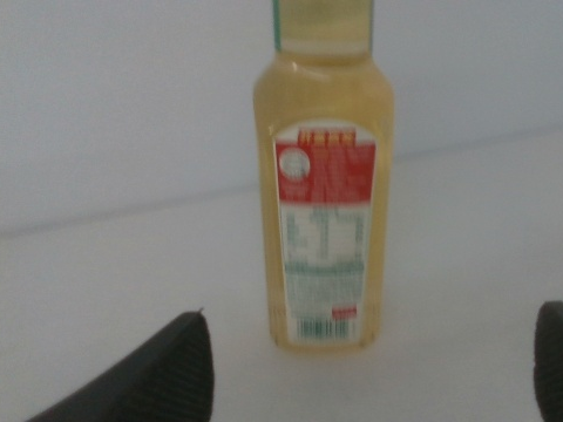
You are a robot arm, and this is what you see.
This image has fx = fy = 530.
What is the depth gap between the gripper fingertips and the bottle at (321, 201), along the approach direction only, in metres? Answer: 0.114
does the gripper need to shift left to line up with the bottle at (321, 201) Answer: Yep.
